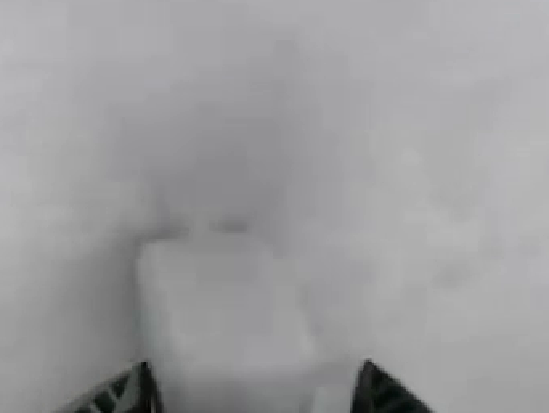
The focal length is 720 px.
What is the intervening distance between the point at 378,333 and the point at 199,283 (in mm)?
50

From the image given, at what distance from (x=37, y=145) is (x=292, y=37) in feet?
0.139

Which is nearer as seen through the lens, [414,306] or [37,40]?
[37,40]

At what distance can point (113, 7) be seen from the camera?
10.2 cm

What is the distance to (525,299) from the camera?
0.145m

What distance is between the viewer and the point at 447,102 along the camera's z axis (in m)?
0.119

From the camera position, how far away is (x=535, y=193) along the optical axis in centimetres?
13.1

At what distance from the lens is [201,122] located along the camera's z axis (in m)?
0.114

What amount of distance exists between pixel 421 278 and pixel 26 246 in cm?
7.2

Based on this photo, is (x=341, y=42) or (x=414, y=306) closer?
(x=341, y=42)

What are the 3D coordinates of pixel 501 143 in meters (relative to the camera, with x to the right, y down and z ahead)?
(0.037, -0.010, 0.125)

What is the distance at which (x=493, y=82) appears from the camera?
119 millimetres

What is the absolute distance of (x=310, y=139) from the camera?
11.8 cm

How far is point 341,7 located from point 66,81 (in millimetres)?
41

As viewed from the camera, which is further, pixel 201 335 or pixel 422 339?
pixel 422 339

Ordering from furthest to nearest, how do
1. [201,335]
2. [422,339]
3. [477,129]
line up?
[422,339]
[477,129]
[201,335]

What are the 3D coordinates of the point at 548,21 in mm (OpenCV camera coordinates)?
(40, -27, 115)

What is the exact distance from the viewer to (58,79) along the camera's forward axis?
0.350 ft

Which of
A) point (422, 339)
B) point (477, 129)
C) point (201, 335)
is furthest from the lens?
point (422, 339)

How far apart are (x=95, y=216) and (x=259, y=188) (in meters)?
0.028

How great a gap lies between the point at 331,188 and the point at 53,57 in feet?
0.163

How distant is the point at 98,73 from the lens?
107 mm

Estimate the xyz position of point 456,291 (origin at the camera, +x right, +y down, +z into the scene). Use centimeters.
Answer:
(3.4, 1.6, 14.1)
